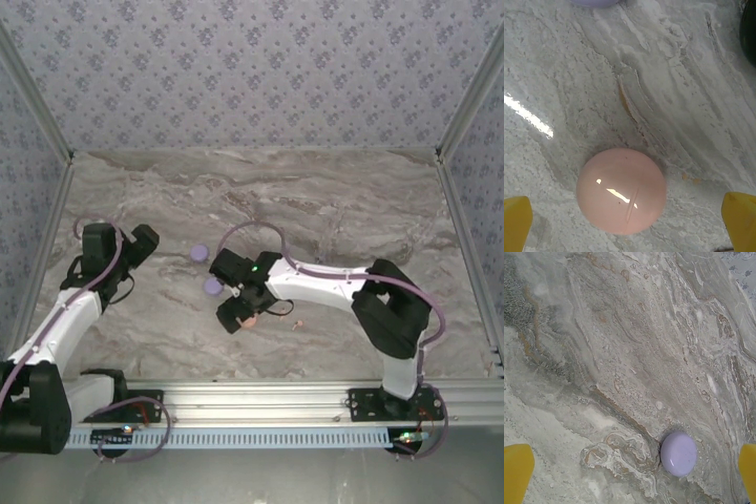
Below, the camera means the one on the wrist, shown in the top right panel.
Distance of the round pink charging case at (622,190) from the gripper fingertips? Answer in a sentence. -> From the end effector fingertips to the round pink charging case at (622,190) it is 0.4 inches.
